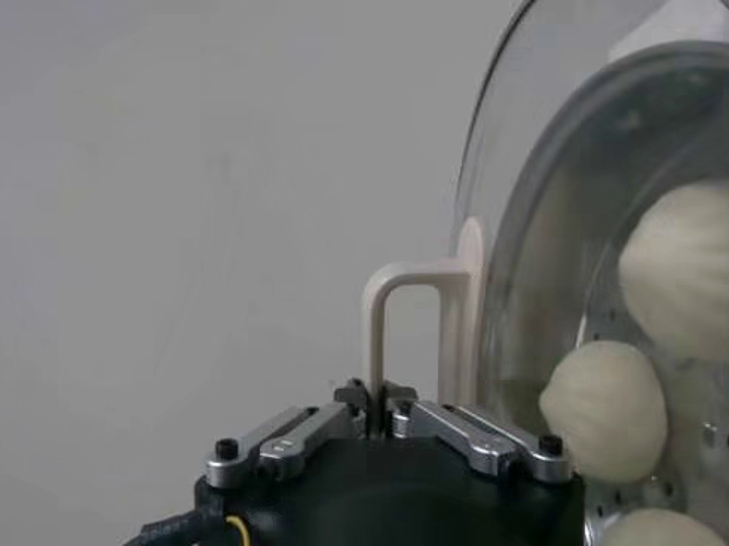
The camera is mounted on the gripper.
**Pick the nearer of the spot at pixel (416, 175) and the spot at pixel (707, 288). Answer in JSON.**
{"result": "spot at pixel (707, 288)"}

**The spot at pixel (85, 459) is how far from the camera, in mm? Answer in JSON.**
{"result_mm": 528}

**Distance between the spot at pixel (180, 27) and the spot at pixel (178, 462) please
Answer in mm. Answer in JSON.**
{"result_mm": 478}

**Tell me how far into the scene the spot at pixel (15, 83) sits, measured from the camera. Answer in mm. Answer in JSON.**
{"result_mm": 514}

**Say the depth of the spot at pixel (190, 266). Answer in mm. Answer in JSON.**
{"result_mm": 527}

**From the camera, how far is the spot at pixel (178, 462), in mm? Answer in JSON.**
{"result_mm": 532}

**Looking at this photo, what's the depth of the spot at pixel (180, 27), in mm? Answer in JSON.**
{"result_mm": 523}

